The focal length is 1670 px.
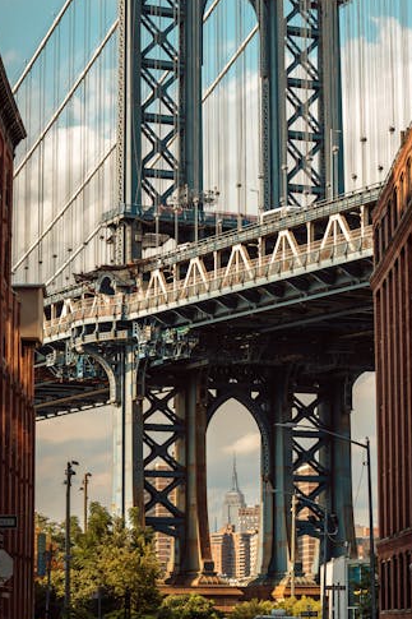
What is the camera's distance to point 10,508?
7699 centimetres

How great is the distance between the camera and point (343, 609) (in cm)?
7267

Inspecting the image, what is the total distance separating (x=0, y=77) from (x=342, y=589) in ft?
87.5

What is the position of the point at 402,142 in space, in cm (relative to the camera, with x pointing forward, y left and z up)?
(7510, -884, 752)

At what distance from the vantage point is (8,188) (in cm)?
7933

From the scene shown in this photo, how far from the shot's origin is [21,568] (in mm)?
78649

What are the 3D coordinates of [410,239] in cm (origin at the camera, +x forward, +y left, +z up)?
(7103, -868, 298)

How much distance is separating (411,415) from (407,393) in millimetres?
1654

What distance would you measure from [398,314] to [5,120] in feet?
66.0

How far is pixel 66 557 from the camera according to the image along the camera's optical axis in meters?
77.2

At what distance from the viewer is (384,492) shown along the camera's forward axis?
261 feet

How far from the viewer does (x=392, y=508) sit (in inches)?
3016

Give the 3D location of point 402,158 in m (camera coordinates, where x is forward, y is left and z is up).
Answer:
(73.86, -8.70, 6.66)

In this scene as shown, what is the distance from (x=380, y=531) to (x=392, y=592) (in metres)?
5.55

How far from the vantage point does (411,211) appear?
69.1 metres

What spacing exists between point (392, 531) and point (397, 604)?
4.05 m

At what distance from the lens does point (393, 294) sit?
7768 centimetres

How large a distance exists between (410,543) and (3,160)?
25767 millimetres
